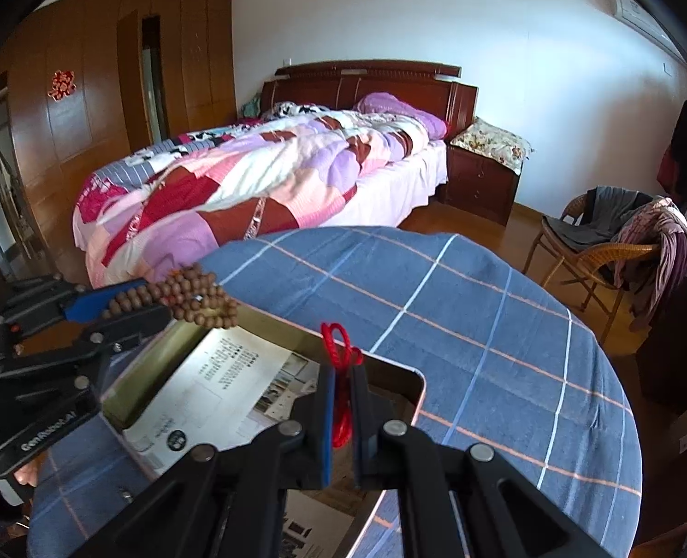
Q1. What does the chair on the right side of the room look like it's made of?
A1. It looks like it's made of wicker or rattan.

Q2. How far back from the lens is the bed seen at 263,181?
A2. 29.0 in

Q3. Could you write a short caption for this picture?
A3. A gripper works above an open tin on a cloth-covered table, with an unmade bed in the background.

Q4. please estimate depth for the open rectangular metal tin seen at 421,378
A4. 6.6 in

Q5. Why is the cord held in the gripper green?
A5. The cord between the gripper's jaws is actually red, not green.

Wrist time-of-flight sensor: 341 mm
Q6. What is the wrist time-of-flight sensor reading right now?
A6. The wrist time-of-flight sensor reads 341 mm.

